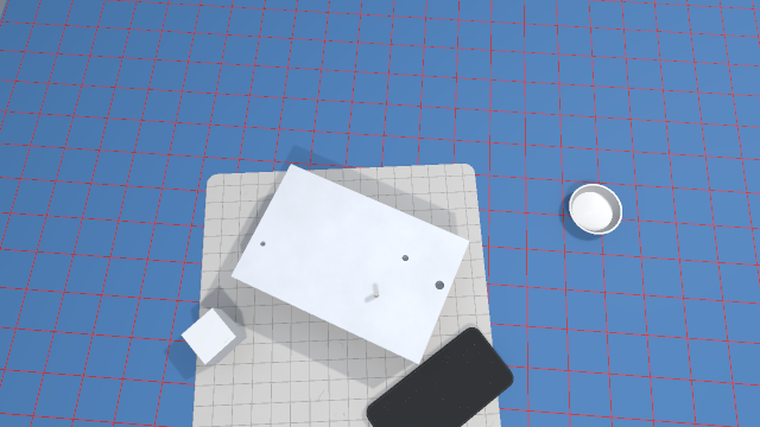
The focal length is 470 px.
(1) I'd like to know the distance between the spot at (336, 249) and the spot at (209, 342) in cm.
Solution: Approx. 15 centimeters
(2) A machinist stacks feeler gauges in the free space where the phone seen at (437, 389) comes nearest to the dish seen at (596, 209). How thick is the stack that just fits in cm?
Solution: Approx. 16 centimeters
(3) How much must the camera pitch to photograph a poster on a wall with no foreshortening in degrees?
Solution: Approx. 75°
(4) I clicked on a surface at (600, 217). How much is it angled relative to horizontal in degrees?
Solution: Approx. 0°
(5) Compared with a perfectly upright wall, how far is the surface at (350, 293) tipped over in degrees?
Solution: Approx. 90°
